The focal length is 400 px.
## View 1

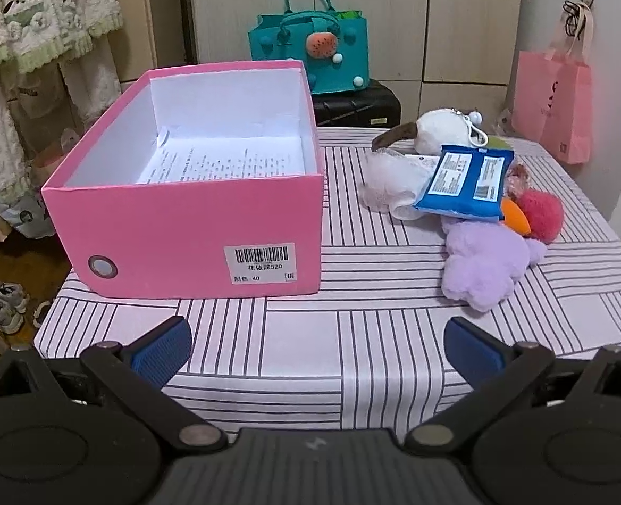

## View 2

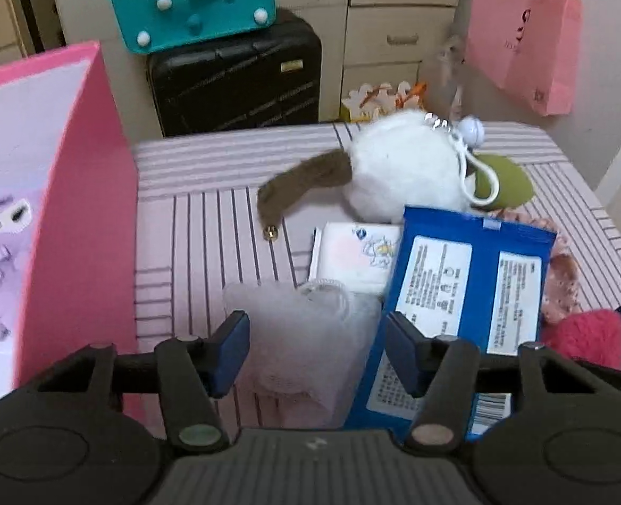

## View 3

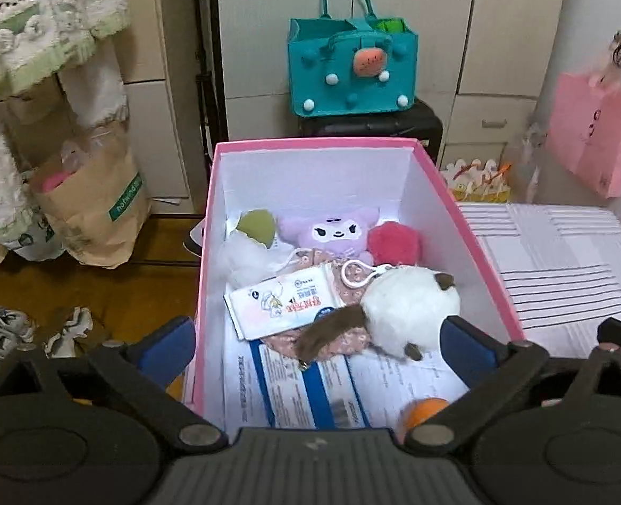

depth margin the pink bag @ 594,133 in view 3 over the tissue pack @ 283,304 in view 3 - 51.1 centimeters
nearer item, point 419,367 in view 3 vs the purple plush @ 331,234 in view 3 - point 419,367 in view 3
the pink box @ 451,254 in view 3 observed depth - 32.5 centimeters
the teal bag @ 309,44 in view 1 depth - 85.9 centimeters
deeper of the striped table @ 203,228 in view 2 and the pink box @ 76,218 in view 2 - the striped table
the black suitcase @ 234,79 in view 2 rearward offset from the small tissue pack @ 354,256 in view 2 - 49.4 centimeters
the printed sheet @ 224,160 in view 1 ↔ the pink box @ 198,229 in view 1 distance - 23.2 centimeters
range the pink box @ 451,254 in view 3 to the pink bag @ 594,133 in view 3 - 86.1 centimeters
